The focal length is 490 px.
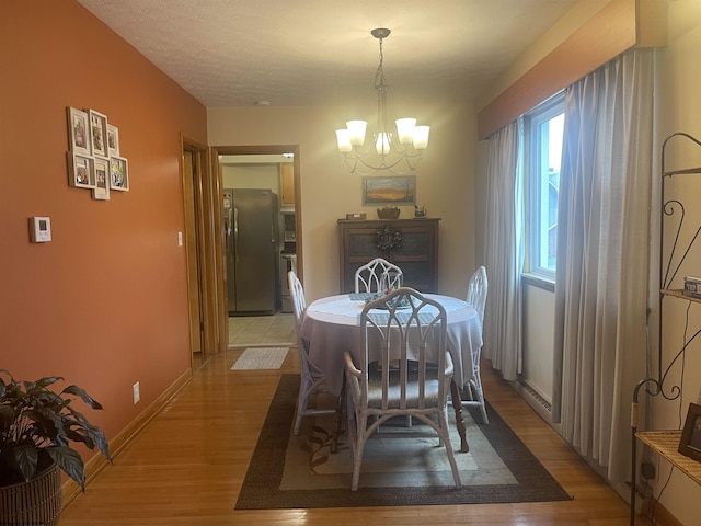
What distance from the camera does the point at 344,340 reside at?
2.59 metres

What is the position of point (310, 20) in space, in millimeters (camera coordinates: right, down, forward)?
(-225, -1365, 2742)

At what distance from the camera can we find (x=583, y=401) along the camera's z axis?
240cm

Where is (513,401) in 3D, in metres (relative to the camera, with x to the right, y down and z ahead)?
(1.15, 0.98, 3.44)

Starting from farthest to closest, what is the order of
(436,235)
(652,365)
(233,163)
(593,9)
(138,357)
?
1. (233,163)
2. (436,235)
3. (138,357)
4. (593,9)
5. (652,365)

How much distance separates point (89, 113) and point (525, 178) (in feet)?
9.14

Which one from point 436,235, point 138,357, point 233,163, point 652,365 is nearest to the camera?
point 652,365

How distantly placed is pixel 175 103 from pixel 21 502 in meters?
3.11

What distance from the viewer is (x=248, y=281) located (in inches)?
265

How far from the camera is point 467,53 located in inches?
132

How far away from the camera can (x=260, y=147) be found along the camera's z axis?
15.6 ft

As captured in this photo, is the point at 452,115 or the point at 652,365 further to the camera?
the point at 452,115

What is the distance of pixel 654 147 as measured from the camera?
201 centimetres

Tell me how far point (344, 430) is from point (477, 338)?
1000 millimetres

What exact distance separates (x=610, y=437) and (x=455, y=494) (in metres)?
0.75

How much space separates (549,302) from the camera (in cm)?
316

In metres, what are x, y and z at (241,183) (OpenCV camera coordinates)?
(-1.59, -1.16, 7.11)

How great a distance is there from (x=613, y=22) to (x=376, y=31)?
1.30m

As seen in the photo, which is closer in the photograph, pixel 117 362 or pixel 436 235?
pixel 117 362

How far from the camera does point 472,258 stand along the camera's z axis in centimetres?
486

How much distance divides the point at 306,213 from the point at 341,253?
58 cm

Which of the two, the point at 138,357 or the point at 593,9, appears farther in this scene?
the point at 138,357

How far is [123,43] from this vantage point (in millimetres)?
2949
